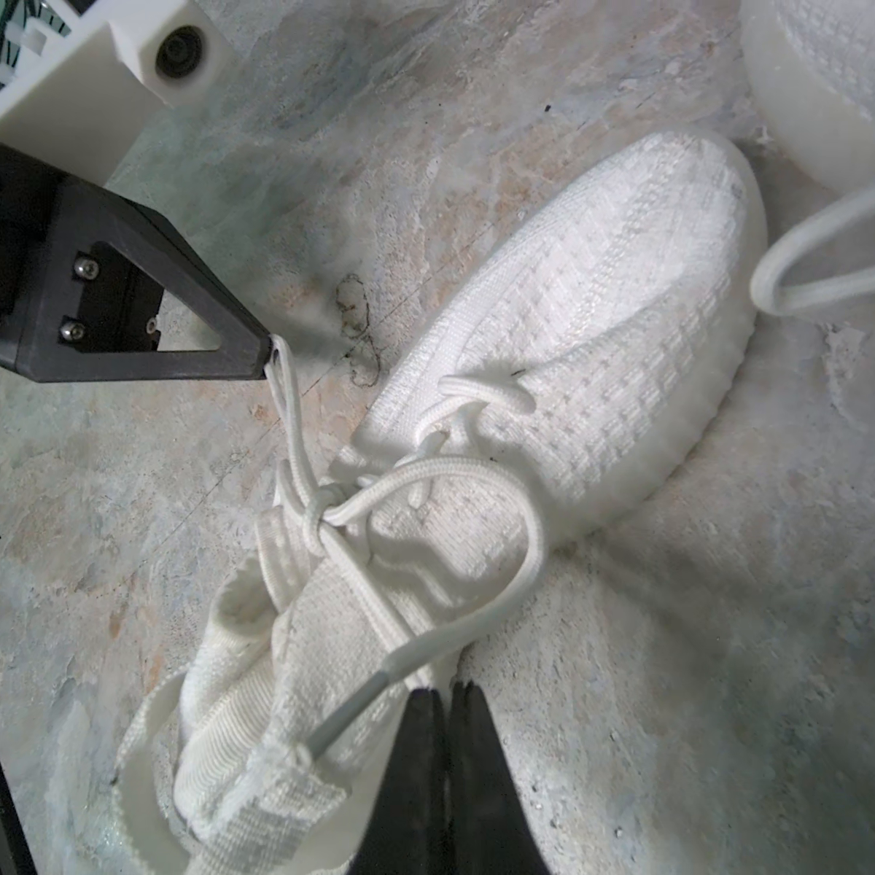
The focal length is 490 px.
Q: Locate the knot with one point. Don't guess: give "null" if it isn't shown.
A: [323, 518]
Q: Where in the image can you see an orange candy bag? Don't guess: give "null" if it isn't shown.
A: null
